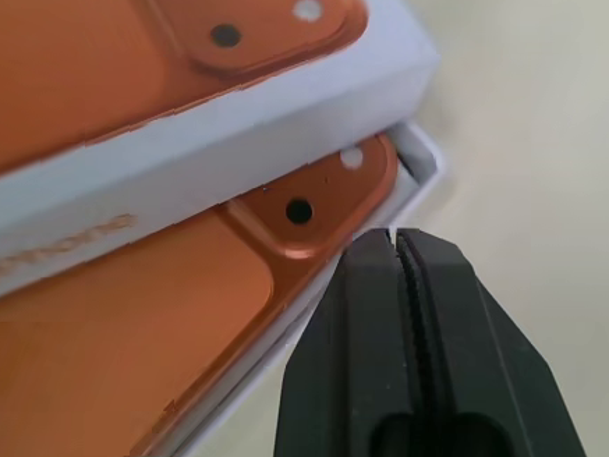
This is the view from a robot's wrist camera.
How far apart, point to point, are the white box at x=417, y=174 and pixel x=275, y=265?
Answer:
0.055 meters
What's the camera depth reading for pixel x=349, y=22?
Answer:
0.134 meters
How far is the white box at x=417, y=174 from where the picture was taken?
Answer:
0.166 meters
